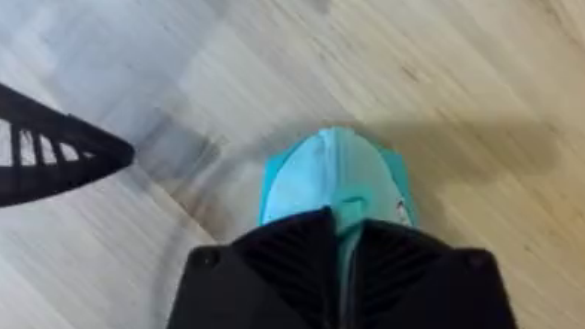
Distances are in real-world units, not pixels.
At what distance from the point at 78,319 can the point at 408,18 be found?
0.25m

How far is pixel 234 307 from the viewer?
0.410ft

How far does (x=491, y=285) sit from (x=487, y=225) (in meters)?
0.19

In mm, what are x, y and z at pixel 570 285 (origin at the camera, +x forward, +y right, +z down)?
(302, 161, 70)

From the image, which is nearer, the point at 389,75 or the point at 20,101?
the point at 20,101

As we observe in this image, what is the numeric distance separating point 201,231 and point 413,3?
0.579 feet

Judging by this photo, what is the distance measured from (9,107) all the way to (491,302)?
0.485ft

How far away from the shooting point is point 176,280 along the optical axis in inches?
12.35

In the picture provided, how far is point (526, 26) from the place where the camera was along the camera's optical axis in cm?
30.4

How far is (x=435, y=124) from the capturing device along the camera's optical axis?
30.6 centimetres

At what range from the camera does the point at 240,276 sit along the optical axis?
13.5 cm

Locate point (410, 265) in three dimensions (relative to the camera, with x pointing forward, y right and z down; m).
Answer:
(0.140, 0.031, 0.027)

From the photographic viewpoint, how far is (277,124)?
0.31m

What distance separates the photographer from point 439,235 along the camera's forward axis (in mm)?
306

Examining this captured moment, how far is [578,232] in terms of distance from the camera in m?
0.30

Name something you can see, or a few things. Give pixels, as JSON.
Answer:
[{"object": "bag", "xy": [334, 182]}]
